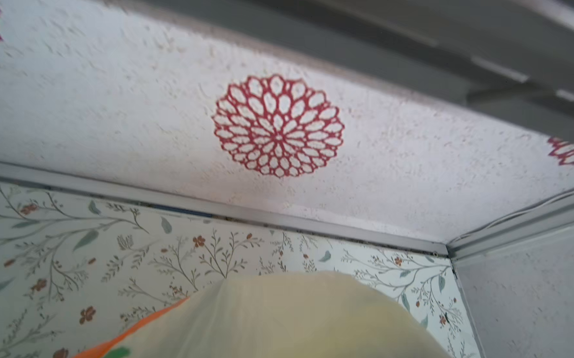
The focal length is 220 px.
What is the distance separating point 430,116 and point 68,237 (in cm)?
50.5

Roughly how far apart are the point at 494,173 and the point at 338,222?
261 millimetres

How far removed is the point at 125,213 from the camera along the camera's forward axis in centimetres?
35.2

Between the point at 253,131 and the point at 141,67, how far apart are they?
133mm

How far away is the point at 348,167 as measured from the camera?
0.332 metres

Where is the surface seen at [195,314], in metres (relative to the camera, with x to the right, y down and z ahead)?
(-0.074, 0.103, 0.179)

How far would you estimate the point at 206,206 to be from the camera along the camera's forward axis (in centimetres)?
40.0

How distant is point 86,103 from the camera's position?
0.873 feet

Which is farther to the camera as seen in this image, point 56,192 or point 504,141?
point 56,192

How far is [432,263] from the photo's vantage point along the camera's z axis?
1.464 ft

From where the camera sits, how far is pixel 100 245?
322mm

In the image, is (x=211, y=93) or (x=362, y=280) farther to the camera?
(x=362, y=280)

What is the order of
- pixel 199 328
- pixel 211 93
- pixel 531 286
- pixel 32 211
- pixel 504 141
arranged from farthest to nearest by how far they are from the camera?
1. pixel 531 286
2. pixel 32 211
3. pixel 504 141
4. pixel 211 93
5. pixel 199 328

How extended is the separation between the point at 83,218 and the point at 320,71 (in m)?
0.393

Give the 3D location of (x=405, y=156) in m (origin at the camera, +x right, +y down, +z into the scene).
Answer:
(0.167, -0.031, 0.304)

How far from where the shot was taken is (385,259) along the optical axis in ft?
1.392

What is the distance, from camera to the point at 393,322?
203mm

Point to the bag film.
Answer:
(286, 321)
